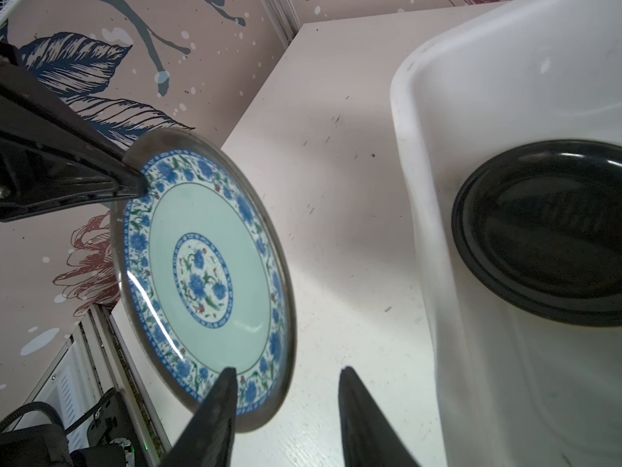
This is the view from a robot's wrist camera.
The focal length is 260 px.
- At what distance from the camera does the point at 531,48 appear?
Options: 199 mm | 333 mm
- 199 mm
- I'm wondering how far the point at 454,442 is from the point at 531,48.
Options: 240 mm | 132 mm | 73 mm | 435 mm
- 240 mm
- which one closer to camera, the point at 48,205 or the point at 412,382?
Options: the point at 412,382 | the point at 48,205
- the point at 48,205
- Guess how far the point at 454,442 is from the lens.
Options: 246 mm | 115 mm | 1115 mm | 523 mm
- 115 mm
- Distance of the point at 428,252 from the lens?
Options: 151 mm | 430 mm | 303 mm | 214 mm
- 151 mm
